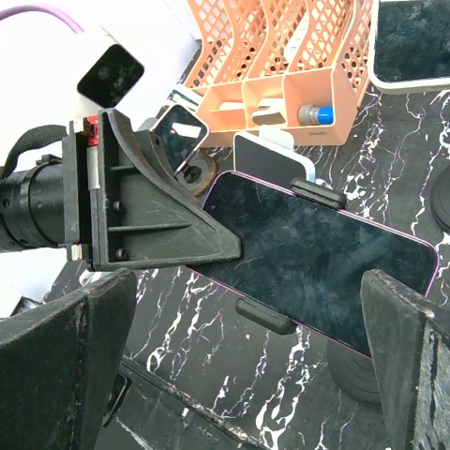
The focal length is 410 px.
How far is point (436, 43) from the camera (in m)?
0.20
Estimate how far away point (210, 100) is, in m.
0.69
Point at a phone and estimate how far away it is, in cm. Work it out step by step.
Pixel: (312, 247)
Edge pixels: (289, 318), (331, 209)
Apparent size = √((331 - 289)² + (318 - 209)²) = 117 px
Actual size ≈ 6.7 cm
Distance = focal length · actual size / apparent size = 410 · 6.7 / 117 = 23.5 cm
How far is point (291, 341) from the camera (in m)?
0.47
